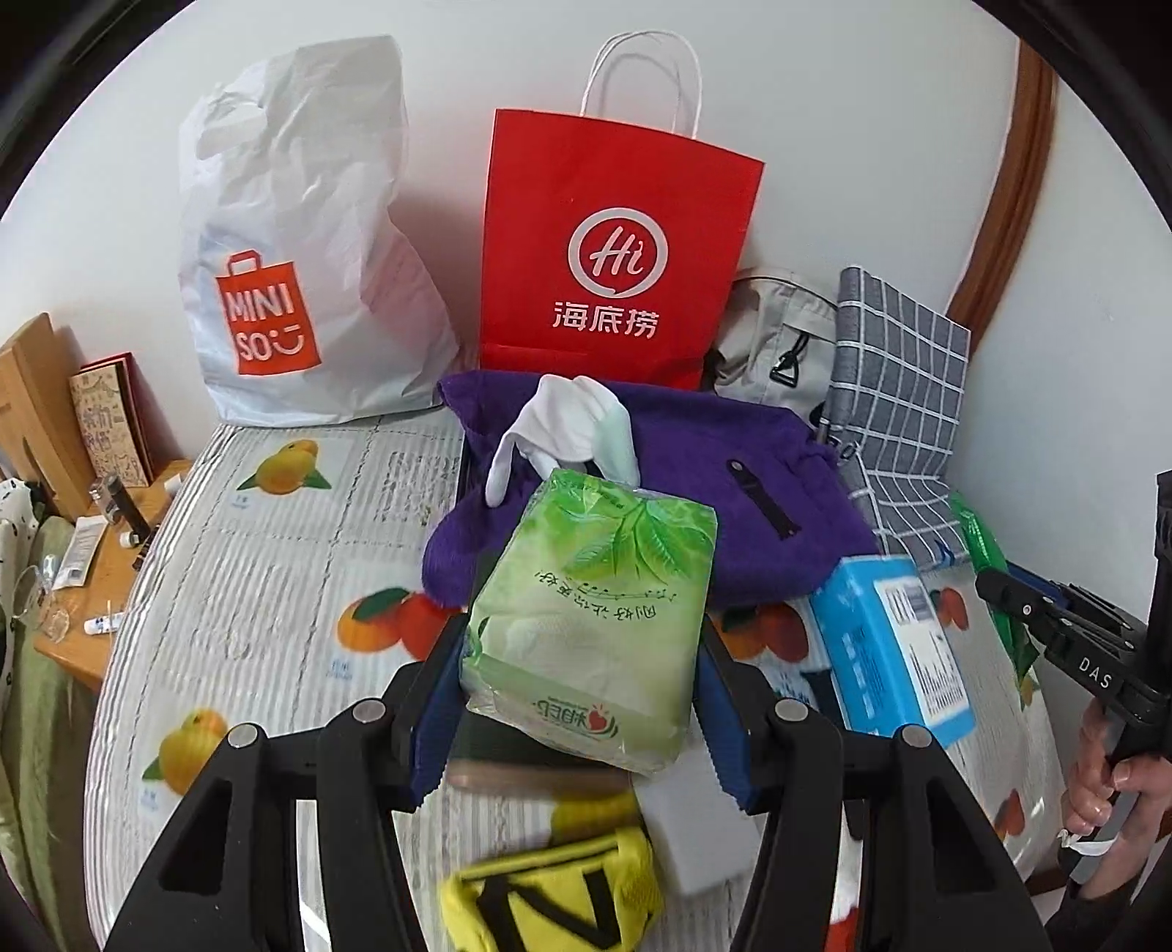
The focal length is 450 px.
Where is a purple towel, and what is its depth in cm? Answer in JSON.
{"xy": [689, 438], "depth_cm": 42.4}
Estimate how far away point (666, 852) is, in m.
0.171
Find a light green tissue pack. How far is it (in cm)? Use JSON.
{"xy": [584, 622], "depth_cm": 10.2}
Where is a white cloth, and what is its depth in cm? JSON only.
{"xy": [571, 425], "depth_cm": 34.3}
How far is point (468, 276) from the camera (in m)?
0.431
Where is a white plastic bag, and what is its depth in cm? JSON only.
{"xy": [315, 312], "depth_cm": 25.5}
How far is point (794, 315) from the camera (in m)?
0.402
